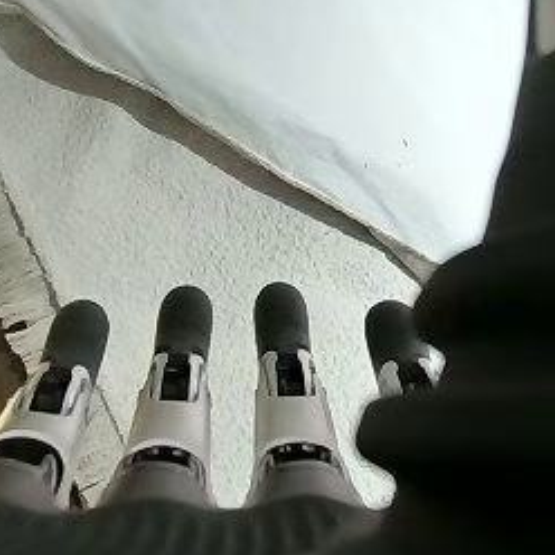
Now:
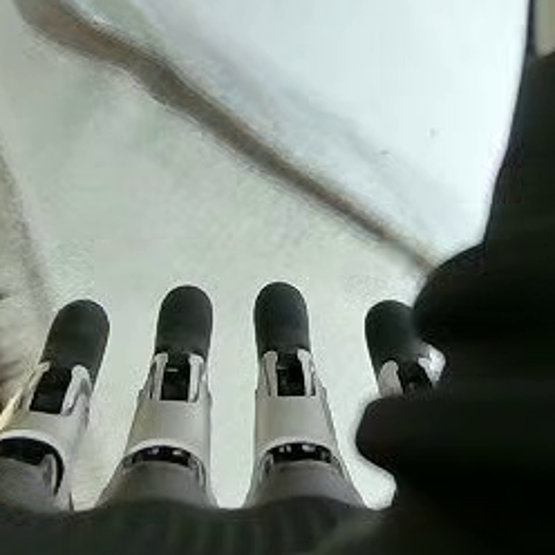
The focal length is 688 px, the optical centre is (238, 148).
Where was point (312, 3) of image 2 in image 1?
[288, 34]
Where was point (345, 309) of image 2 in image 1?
[344, 310]
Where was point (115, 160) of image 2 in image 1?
[118, 193]
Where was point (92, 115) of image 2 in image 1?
[93, 152]
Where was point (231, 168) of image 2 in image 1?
[225, 191]
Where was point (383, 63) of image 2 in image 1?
[354, 84]
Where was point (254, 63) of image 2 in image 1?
[241, 95]
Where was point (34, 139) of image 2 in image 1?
[40, 180]
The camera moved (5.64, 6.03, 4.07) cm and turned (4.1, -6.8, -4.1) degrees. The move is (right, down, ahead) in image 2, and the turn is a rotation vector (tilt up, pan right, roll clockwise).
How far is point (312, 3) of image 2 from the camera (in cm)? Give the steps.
Same point in image 1: (288, 34)
Lens distortion: small
Without the rotation = (288, 34) rotated by (-4.1, 6.8, 4.1) degrees = (377, 89)
Disparity in y = 89 - 3 = 86 px
Pixels from centre = 89 - 148 = -59 px
Depth = (focal length × move down - pixels from centre × move ahead) / disparity = (688 × 6.03 - (-59) × 4.07) / 86 = (4148.64 - (-240.13)) / 86 = 4388.77 / 86 = 51.0 cm
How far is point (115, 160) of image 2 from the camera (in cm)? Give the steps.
Same point in image 1: (118, 193)
Lens distortion: small
Without the rotation = (118, 193) rotated by (-4.1, 6.8, 4.1) degrees = (196, 236)
Disparity in x = 196 - 115 = 81 px
Pixels from centre = 196 - 238 = -42 px
Depth = (focal length × move right - pixels from centre × move ahead) / disparity = (688 × 5.64 - (-42) × 4.07) / 81 = (3880.32 - (-170.94)) / 81 = 4051.26 / 81 = 50.0 cm
